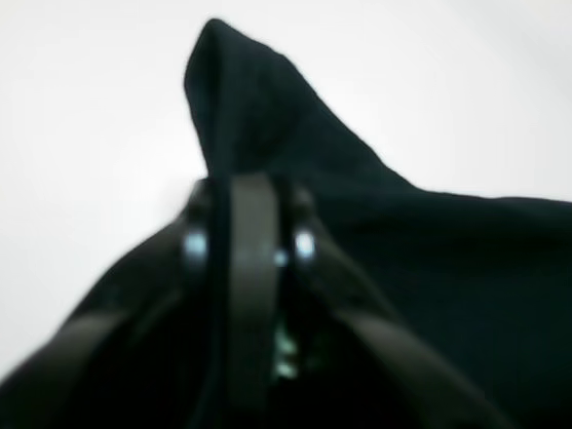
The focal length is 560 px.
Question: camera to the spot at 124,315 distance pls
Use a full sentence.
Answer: Measured from the camera, the spot at 124,315 is 8.0 cm away.

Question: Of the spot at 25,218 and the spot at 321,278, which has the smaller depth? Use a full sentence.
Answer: Between the spot at 321,278 and the spot at 25,218, the nearer to the camera turns out to be the spot at 321,278.

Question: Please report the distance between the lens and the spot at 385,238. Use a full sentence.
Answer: By my estimate, the spot at 385,238 is 17.2 cm from the camera.

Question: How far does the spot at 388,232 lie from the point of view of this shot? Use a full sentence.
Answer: The distance between the lens and the spot at 388,232 is 17.2 cm.

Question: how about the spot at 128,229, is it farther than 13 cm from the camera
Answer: Yes

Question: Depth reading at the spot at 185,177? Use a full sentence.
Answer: The estimated depth of the spot at 185,177 from the camera is 19.0 cm.

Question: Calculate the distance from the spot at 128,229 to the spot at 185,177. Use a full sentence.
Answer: Between the spot at 128,229 and the spot at 185,177, the distance is 2.6 cm.

